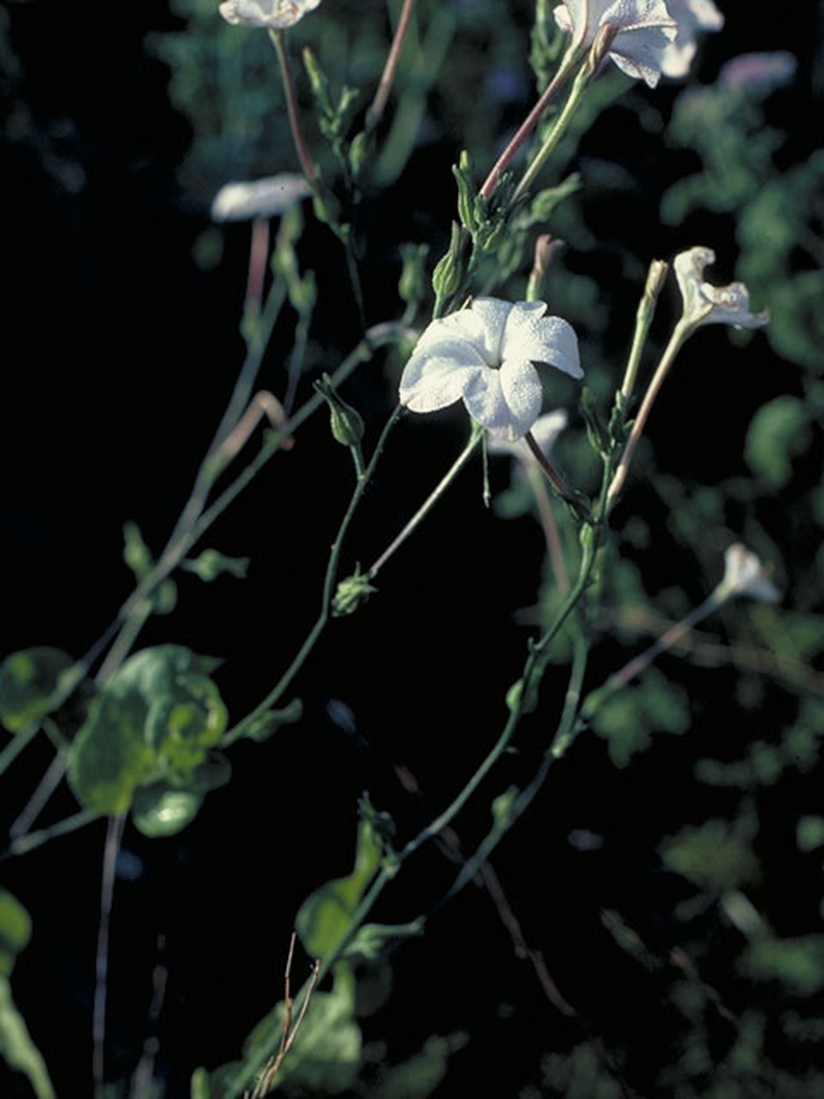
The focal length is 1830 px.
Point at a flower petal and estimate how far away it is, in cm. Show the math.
Pixel: (438, 375)
Edges: (400, 402), (474, 349)
Apparent size = sqrt((474 - 400)^2 + (402 - 349)^2) = 91 px
Physical size: about 1.9 cm
Depth = focal length * physical size / apparent size = 1830 * 1.9 / 91 = 38.2 cm
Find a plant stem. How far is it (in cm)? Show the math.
Pixel: (327, 589)
Edges: (230, 740), (402, 407)
Apparent size = sqrt((402 - 230)^2 + (740 - 407)^2) = 375 px
Physical size: about 8.7 cm
Depth = focal length * physical size / apparent size = 1830 * 8.7 / 375 = 42.5 cm
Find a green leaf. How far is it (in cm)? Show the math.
Pixel: (146, 727)
Edges: (79, 801), (210, 658)
Apparent size = sqrt((210 - 79)^2 + (801 - 658)^2) = 194 px
Physical size: about 5.2 cm
Depth = focal length * physical size / apparent size = 1830 * 5.2 / 194 = 49.1 cm
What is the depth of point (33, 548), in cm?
63.3
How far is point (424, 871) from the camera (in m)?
0.601
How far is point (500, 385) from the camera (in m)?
0.378
